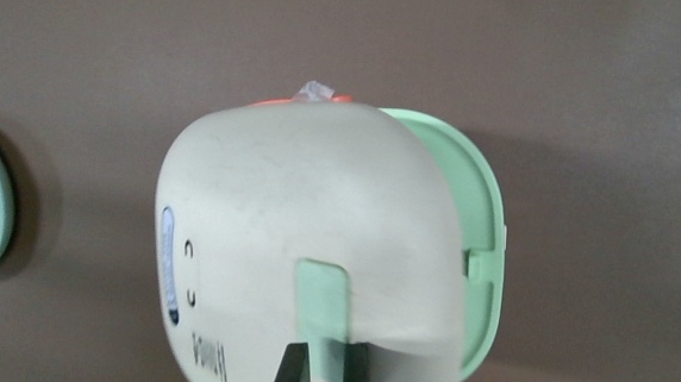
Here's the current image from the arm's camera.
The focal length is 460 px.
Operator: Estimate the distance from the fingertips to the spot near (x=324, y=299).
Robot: 2.0 cm
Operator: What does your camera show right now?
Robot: A rounded white plastic container with a simple printed face and mint-green parts sits on a plain grey-brown surface, with something orange and a bit of clear plastic showing behind it and the dark gripper tips in front.
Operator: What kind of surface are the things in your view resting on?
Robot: A plain, smooth grey-brown surface
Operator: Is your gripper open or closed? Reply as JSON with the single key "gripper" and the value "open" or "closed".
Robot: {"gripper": "open"}
